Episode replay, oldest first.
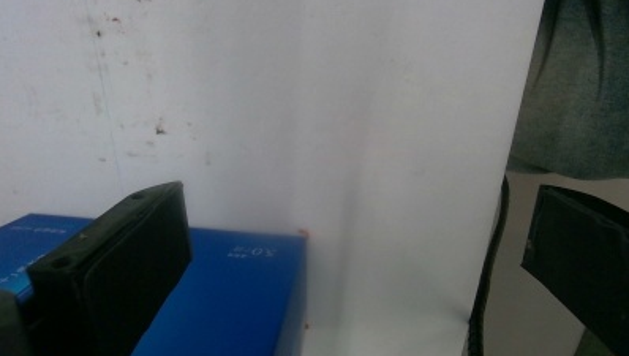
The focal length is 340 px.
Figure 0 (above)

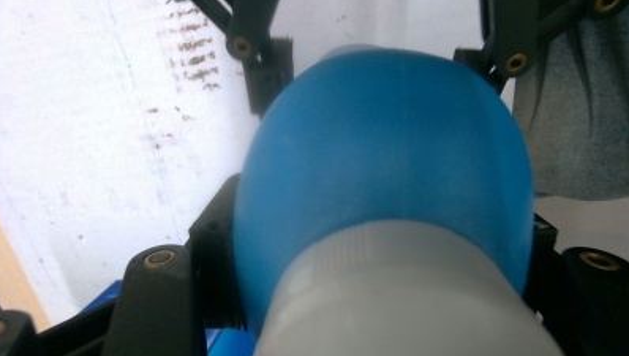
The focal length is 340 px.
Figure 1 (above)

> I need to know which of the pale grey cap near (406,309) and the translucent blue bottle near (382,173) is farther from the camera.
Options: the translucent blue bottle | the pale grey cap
the translucent blue bottle
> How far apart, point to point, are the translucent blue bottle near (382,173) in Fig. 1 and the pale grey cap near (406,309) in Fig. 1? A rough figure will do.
0.03 m
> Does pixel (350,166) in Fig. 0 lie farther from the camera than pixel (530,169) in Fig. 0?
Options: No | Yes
No
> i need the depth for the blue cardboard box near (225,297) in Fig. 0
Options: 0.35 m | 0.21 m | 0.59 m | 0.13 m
0.21 m
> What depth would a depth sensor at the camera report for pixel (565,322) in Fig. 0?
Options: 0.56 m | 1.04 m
1.04 m
